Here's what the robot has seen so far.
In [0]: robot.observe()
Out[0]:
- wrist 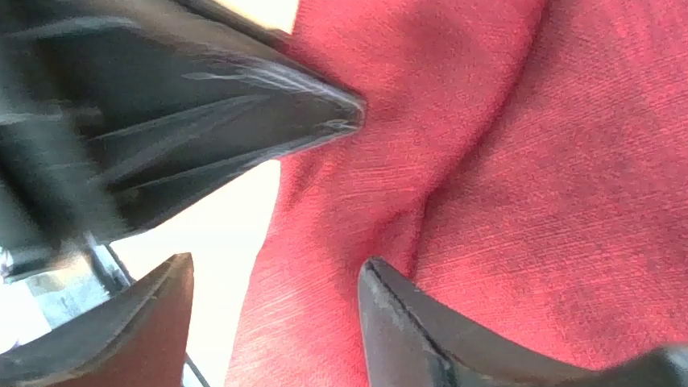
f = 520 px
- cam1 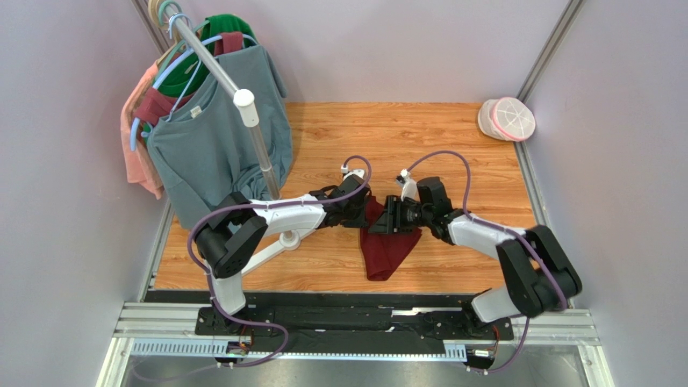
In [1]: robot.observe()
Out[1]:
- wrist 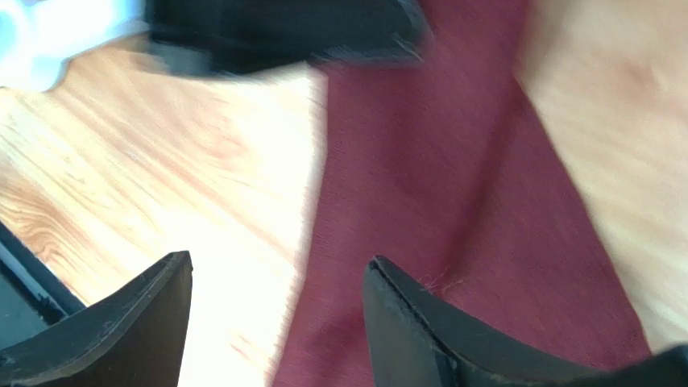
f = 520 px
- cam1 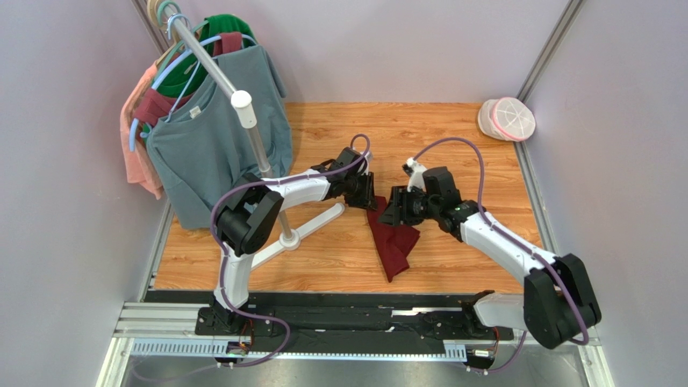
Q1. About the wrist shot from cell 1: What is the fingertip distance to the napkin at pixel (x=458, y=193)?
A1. 4.0 in, roughly.

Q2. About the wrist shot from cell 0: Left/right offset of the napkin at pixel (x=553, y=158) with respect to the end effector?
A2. 3.1 in to the right, roughly.

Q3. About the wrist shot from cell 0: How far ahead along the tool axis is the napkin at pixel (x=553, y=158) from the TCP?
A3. Estimated 0.8 in.

